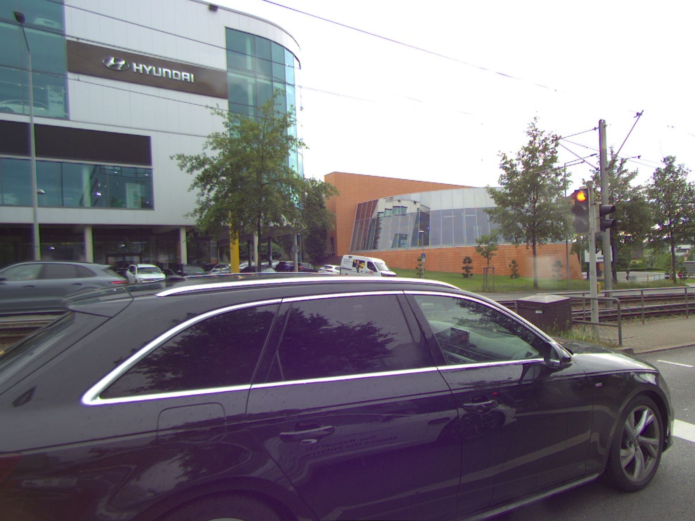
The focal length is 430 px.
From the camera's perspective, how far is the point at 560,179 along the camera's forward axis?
1384 inches

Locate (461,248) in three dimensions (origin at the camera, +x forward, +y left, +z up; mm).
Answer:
(52422, -14248, 1413)

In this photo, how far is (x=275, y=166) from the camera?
77.4 feet

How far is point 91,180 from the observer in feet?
99.5

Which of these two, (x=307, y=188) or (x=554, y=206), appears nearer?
(x=307, y=188)

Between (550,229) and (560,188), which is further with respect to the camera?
(560,188)

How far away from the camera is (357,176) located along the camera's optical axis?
65785mm

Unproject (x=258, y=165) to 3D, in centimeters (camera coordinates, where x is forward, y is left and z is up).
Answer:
(2332, 472, 492)

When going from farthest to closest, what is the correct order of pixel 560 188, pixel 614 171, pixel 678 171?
pixel 678 171, pixel 614 171, pixel 560 188

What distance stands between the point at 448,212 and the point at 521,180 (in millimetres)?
30931

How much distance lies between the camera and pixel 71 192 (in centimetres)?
2987

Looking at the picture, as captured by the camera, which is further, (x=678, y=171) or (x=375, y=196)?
(x=375, y=196)

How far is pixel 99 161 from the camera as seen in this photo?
30.5 metres

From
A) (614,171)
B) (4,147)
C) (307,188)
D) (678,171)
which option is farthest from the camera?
(678,171)

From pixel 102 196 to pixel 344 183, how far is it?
38.2 m

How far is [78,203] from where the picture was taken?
2992cm

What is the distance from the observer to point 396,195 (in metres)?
58.1

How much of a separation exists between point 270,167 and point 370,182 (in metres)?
44.9

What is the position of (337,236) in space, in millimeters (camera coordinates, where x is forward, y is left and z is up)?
(63504, 1412, 3386)

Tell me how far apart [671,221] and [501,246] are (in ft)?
58.5

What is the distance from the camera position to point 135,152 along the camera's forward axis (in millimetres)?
31508

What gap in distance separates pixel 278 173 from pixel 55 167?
632 inches

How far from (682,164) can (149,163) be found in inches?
2116
